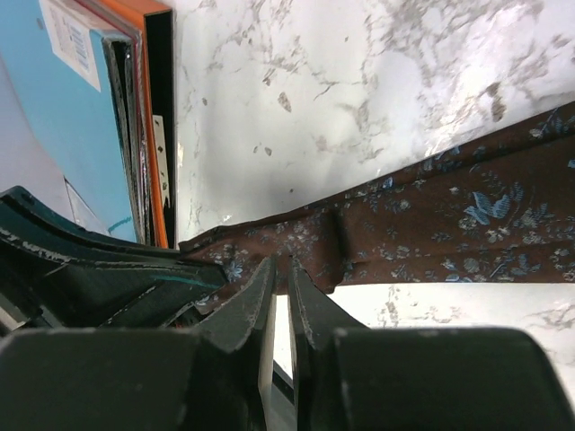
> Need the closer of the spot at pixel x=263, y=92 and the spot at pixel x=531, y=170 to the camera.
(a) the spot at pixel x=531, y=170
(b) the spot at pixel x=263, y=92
a
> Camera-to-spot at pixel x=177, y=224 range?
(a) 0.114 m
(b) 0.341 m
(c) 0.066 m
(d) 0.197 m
b
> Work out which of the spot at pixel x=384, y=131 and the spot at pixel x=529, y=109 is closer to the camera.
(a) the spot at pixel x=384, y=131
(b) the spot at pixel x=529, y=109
b
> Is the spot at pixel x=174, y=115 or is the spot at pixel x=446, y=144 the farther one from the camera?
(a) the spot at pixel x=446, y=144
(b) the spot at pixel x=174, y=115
b
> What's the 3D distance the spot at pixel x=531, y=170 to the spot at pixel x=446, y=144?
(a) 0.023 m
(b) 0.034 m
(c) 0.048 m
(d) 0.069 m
b
